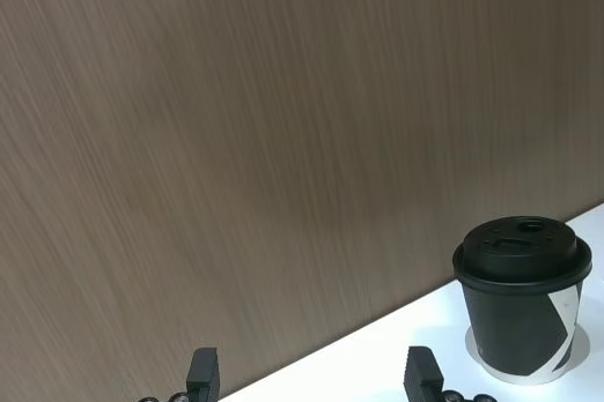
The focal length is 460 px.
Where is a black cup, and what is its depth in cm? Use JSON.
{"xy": [522, 267], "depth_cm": 29.1}
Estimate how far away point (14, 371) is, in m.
0.34
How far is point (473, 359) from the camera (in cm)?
38.0
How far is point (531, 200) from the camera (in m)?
0.52
